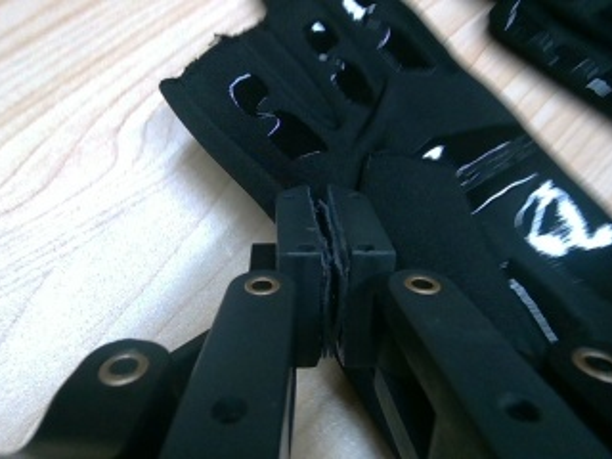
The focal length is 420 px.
Measured from the camera, the glove at (x=421, y=163) is 13.0 cm away.
Measured from the camera, pixel (x=131, y=77) is 13.4 cm away.
Measured from the camera, pixel (x=18, y=287) is 10.5 cm away.
Measured from the camera, pixel (x=523, y=230) is 12.4 cm away.
Measured from the camera, pixel (x=433, y=222) is 12.0 cm away.
Measured from the camera, pixel (x=331, y=396) is 10.9 cm away.
Pixel (x=383, y=257) is at a depth of 8.1 cm.
Measured in 3D, the distance from the glove at (x=421, y=163) to pixel (x=35, y=127) is 11.9 cm.
